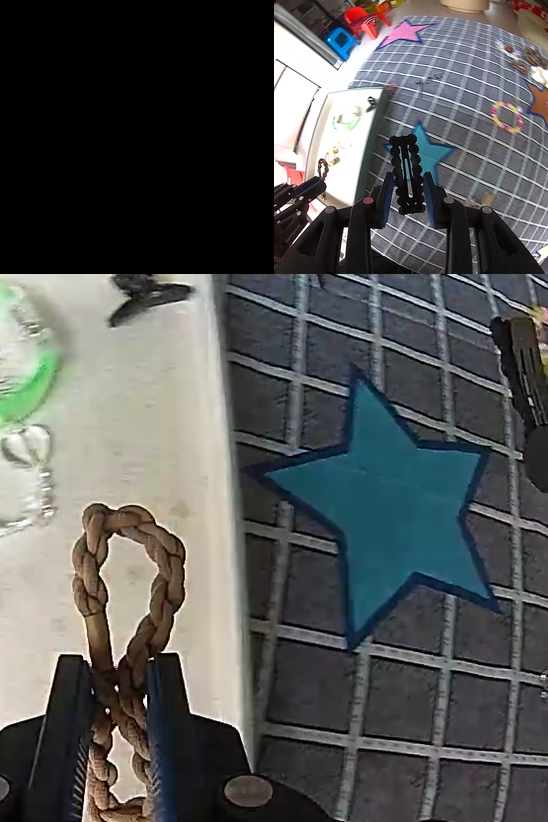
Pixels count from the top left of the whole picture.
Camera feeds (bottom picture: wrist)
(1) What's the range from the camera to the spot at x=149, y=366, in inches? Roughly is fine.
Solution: Around 10 inches.
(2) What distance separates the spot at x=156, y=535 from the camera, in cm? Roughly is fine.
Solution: 13 centimetres, roughly.
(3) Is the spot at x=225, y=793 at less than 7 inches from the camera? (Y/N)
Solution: Y.
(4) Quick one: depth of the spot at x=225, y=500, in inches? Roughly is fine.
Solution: Roughly 9 inches from the viewpoint.
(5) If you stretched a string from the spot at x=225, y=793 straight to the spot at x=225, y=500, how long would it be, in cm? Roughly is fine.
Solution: ~15 centimetres
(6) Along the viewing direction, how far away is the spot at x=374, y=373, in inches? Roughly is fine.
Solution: 12 inches.
